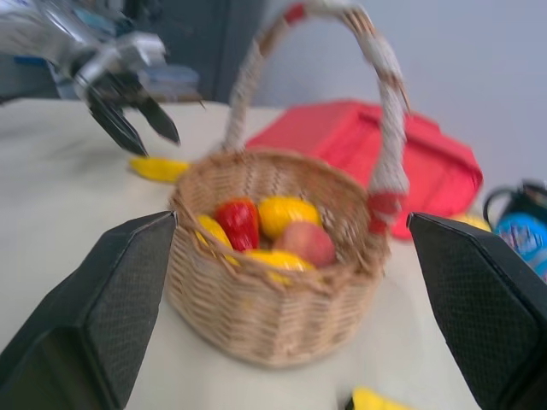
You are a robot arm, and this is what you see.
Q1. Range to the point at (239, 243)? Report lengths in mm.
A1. The point at (239, 243) sits about 325 millimetres away.

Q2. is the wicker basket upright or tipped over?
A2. upright

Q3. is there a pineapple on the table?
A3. no, there's no pineapple in view.

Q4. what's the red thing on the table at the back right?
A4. a red plastic bin or tray

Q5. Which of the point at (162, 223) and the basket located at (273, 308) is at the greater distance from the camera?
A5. I think the basket located at (273, 308).

